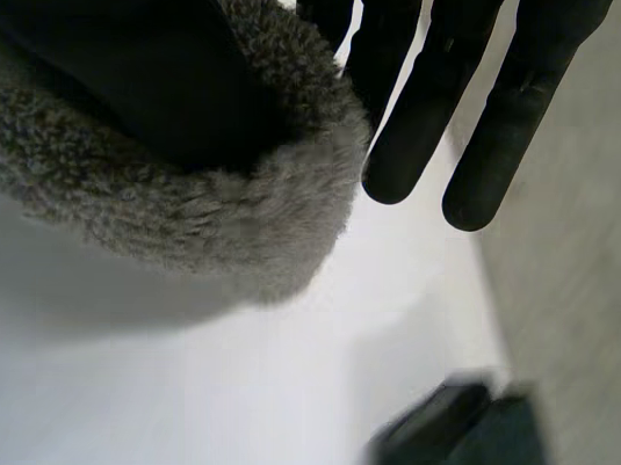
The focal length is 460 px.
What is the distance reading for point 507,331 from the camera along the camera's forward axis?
2.094ft

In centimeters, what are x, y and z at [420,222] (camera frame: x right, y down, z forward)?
(12.4, -1.2, 51.1)

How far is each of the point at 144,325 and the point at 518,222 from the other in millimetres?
556

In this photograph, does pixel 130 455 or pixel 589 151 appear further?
pixel 589 151

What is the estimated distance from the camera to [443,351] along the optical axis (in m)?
0.489

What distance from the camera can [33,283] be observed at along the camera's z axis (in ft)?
0.558

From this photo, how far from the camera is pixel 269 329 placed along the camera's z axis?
0.268 meters

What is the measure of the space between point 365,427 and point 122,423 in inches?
7.55

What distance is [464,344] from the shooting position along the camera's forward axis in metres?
0.552

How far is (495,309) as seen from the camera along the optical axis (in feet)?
2.123

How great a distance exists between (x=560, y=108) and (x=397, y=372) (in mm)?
434

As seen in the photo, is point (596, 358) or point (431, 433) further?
point (596, 358)

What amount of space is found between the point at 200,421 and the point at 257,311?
0.066 metres

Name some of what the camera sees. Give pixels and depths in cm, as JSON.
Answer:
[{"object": "dark folded cloth", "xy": [473, 451], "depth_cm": 31.6}]

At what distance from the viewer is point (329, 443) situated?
29.1 cm

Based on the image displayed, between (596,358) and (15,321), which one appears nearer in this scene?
(15,321)

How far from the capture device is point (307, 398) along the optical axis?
283 mm

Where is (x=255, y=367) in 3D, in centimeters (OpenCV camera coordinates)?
(-2.9, 7.3, 25.3)
